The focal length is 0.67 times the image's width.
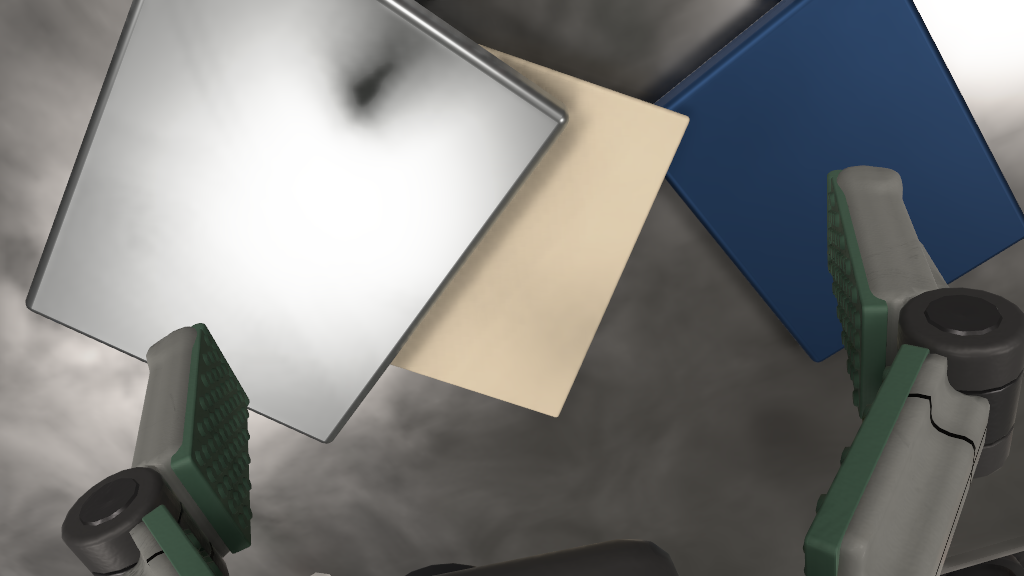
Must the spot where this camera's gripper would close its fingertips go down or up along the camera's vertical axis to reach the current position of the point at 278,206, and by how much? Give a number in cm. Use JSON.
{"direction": "up", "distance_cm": 2.8}

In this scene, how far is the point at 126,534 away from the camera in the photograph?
0.347 ft

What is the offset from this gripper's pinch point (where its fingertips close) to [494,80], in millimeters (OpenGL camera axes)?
(-6, 63, -47)

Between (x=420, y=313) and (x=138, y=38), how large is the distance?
0.121 metres

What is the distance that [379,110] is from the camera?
21.0 cm

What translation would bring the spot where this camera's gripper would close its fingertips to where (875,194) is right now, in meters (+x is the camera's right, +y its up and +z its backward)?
(0.068, 0.019, 0.026)

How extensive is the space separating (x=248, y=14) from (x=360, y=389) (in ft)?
0.455

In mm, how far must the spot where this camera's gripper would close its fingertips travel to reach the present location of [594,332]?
108

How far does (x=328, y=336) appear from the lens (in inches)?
10.06

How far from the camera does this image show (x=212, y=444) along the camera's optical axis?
0.422 ft

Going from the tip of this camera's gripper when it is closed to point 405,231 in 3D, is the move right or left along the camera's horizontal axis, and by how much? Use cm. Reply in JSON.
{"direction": "left", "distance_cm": 3.6}

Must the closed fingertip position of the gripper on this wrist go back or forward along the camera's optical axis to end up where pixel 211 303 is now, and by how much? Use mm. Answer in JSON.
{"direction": "forward", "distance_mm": 90}

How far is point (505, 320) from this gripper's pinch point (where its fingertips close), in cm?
10.5

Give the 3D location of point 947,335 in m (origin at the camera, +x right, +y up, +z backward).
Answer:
(0.060, -0.007, -0.096)

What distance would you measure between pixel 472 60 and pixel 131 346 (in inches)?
6.59

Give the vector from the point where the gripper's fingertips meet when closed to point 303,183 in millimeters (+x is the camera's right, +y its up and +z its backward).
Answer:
(-68, 35, -65)

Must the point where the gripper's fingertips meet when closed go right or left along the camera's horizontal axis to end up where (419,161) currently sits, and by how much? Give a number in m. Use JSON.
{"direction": "left", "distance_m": 0.030}

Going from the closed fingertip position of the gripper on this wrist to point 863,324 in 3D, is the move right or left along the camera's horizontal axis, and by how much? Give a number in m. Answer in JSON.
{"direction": "right", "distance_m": 0.054}

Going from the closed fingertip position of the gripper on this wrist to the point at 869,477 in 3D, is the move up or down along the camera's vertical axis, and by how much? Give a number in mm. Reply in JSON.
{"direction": "down", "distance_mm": 21}

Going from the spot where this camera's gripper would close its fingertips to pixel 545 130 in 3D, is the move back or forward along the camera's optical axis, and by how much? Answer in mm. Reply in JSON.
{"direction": "forward", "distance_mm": 55}
